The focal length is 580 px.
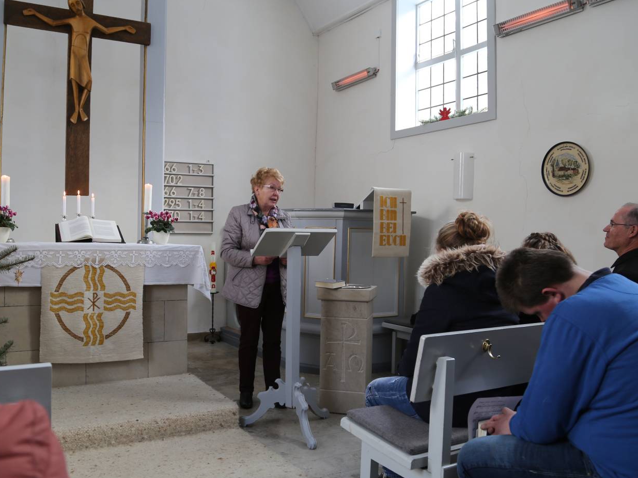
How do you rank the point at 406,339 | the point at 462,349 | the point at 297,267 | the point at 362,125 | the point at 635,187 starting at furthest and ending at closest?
the point at 362,125 > the point at 406,339 > the point at 635,187 > the point at 297,267 > the point at 462,349

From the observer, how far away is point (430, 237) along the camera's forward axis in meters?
5.88

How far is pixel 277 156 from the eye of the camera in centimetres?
752

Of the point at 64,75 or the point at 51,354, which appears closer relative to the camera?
the point at 51,354

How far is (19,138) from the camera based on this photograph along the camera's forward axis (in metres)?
5.84

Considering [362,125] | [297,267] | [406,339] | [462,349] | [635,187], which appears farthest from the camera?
[362,125]

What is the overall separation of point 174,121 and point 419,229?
10.2 feet

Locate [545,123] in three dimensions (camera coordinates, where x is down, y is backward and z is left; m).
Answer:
(-0.95, -4.87, -1.85)

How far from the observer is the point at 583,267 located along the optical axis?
15.5ft

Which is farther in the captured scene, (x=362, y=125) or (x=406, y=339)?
(x=362, y=125)

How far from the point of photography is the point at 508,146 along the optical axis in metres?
5.16

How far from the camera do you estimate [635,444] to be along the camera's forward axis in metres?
1.52

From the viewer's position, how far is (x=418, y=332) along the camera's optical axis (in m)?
2.40

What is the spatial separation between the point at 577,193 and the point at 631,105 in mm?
729

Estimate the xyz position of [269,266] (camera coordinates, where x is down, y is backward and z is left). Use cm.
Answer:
(19, -393, 34)

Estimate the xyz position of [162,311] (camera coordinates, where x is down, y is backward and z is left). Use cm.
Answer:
(54, -434, 118)

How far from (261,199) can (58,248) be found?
1.41m

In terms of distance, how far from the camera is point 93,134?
623 centimetres

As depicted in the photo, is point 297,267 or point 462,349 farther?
point 297,267

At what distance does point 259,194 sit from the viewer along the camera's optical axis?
3.97m

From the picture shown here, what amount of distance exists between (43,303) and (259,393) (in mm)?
1589

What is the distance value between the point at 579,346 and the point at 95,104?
5909 mm

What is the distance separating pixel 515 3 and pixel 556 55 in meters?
0.65
